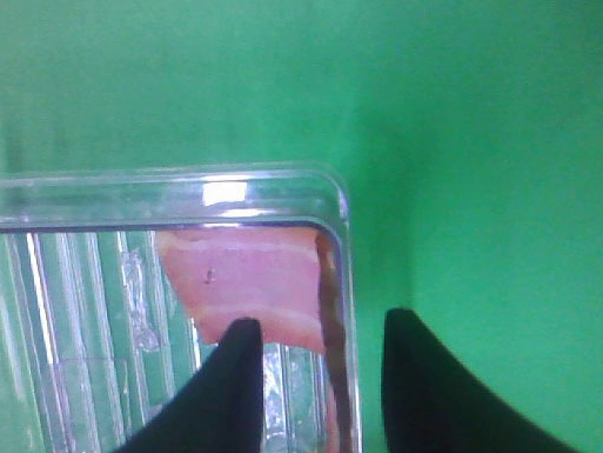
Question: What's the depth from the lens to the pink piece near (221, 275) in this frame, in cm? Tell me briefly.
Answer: 20.0 centimetres or so.

